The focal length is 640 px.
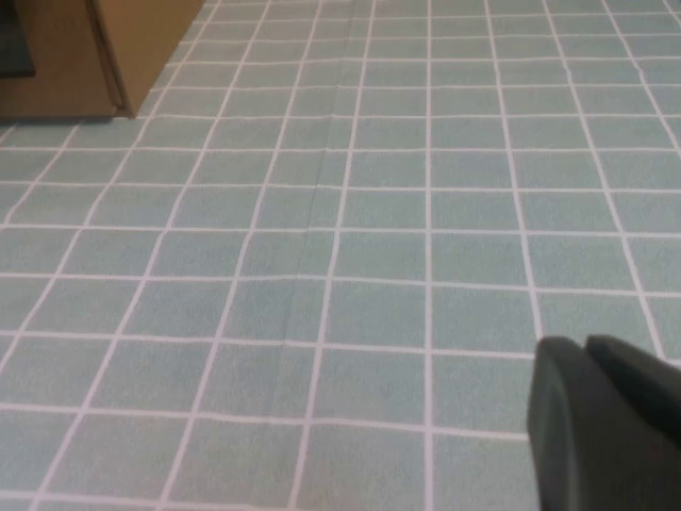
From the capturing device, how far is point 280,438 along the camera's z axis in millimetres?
253

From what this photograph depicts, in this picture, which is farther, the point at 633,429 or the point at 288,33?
the point at 288,33

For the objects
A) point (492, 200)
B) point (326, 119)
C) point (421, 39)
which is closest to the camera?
point (492, 200)

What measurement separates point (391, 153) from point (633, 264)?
0.502 feet

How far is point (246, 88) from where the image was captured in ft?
1.539

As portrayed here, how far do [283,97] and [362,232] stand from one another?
0.162 meters

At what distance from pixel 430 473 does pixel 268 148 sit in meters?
0.240

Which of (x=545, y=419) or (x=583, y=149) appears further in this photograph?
(x=583, y=149)

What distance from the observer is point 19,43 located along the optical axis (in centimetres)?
41.3

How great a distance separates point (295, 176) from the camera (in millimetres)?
384

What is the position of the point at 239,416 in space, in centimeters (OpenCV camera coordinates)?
(-3.8, 6.3, 26.2)

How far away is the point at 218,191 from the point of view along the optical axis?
0.378 metres

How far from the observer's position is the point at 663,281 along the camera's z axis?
30.1 cm

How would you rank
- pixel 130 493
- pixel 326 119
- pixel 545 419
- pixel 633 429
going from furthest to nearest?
1. pixel 326 119
2. pixel 130 493
3. pixel 545 419
4. pixel 633 429

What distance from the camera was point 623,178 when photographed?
0.362 metres

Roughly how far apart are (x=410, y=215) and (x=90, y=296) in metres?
0.170

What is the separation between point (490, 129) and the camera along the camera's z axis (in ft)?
1.338

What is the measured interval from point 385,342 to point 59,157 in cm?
26.1

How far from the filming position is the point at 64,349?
29.5 cm

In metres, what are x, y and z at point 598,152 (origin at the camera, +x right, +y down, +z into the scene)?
(0.156, -0.065, 0.381)

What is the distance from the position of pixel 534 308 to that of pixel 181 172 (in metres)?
0.223

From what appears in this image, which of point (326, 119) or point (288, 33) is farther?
point (288, 33)

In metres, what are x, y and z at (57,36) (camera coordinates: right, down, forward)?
(-0.172, -0.142, 0.407)
